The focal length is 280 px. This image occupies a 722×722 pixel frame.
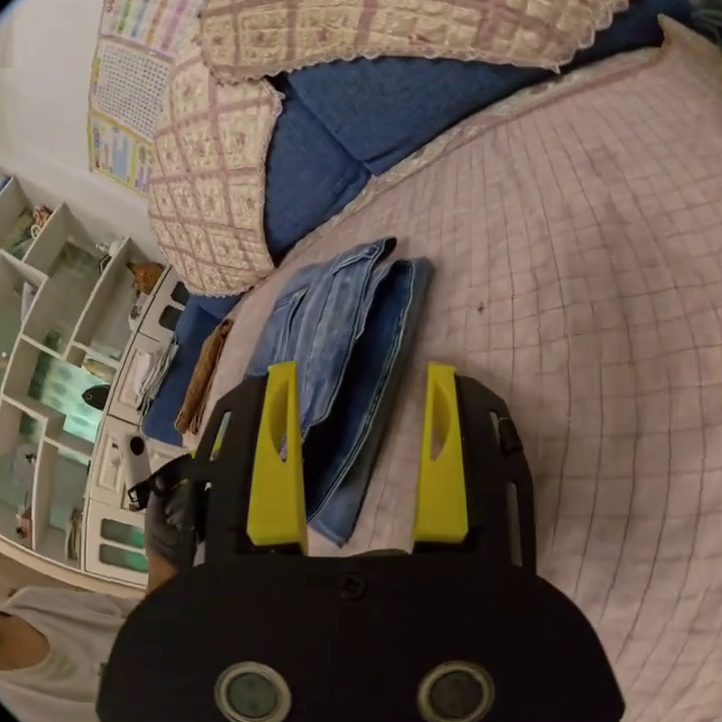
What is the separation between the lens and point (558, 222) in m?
0.191

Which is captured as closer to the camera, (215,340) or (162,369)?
(215,340)

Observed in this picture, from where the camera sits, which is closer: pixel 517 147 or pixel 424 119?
pixel 517 147

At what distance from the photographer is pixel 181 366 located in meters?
1.359

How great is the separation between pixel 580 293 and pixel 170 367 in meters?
1.651

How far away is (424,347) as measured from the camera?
26.3 cm

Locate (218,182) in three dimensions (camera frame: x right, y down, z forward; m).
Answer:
(-0.417, -0.512, 0.678)

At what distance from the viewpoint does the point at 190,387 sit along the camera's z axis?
1.071 m

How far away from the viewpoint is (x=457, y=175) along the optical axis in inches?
12.98

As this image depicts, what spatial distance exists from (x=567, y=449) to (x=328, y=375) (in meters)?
0.203

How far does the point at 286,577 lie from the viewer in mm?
46

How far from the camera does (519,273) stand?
210 millimetres

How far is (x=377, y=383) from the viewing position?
0.248m

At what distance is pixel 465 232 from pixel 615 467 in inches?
10.21

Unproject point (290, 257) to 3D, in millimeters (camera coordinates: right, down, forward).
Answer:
(-213, -308, 812)

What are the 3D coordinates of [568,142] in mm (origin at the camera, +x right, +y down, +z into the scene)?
(219, -237, 201)

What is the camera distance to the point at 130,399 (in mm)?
1515

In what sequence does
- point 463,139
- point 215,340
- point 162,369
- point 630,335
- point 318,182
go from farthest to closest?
point 162,369, point 215,340, point 318,182, point 463,139, point 630,335

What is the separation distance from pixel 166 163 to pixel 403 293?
104.1 cm

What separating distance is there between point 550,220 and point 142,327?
2163mm

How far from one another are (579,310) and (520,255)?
7.9 cm

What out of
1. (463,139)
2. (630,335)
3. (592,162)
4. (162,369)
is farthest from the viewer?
(162,369)

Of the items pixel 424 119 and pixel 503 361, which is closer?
pixel 503 361
